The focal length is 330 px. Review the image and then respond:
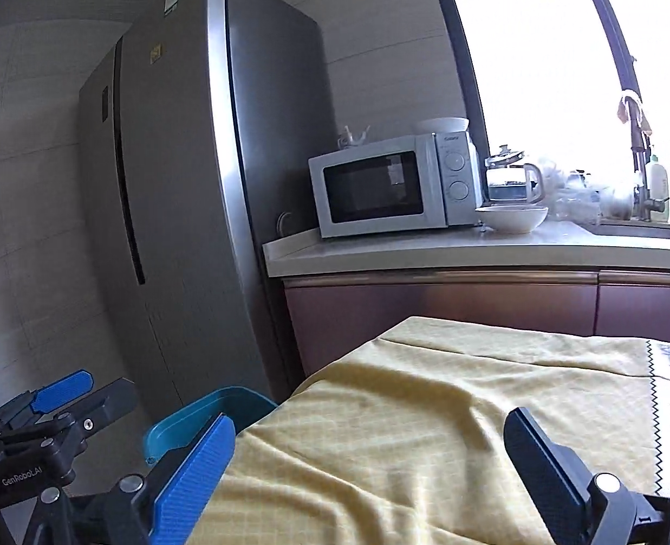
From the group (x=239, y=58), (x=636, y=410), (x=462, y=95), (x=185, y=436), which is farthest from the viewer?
(x=462, y=95)

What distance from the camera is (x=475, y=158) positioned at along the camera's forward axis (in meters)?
0.785

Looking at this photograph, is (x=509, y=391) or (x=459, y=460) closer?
(x=459, y=460)

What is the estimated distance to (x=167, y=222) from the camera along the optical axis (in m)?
0.858

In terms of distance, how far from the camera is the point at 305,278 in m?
0.806

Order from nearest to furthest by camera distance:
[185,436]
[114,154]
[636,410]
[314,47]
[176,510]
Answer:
[176,510] → [636,410] → [185,436] → [114,154] → [314,47]

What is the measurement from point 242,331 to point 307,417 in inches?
21.55

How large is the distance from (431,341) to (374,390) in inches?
5.02

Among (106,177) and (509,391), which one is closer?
(509,391)

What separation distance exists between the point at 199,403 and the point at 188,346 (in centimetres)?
53.8

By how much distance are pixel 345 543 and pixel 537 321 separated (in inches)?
22.68

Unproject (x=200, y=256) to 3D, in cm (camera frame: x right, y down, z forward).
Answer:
(-34.9, -4.9, 82.1)

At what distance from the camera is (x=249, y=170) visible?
2.666ft

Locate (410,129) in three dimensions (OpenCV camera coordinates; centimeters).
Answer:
(26.4, -53.5, 113.1)

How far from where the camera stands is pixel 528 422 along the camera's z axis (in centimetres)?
8.1

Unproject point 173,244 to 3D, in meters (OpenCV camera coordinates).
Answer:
(-0.455, -0.092, 0.865)

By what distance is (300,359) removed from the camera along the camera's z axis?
0.932m

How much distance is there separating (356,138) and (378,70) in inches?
13.60

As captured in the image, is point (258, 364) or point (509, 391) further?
point (258, 364)

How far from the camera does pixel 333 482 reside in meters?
0.217

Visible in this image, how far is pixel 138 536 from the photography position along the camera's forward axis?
0.142ft

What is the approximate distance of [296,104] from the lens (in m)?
1.003

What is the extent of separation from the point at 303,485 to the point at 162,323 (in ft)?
3.132
